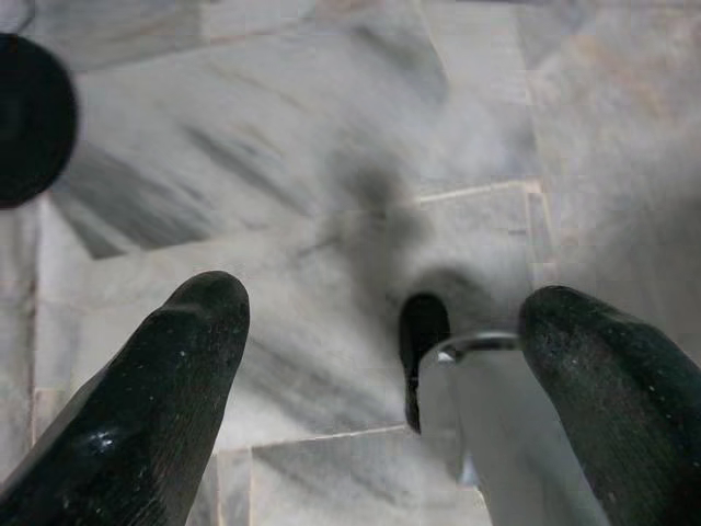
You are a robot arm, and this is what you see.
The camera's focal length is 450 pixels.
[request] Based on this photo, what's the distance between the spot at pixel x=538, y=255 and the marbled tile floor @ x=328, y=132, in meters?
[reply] 0.365m.
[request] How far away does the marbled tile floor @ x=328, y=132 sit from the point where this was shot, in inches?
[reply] 26.8in.
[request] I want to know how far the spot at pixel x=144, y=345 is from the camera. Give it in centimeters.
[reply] 6.6cm.
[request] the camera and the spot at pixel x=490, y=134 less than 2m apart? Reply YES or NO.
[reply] YES.
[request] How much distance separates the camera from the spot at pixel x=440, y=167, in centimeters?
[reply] 66.2cm.
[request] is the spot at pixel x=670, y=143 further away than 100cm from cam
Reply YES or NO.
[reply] NO.
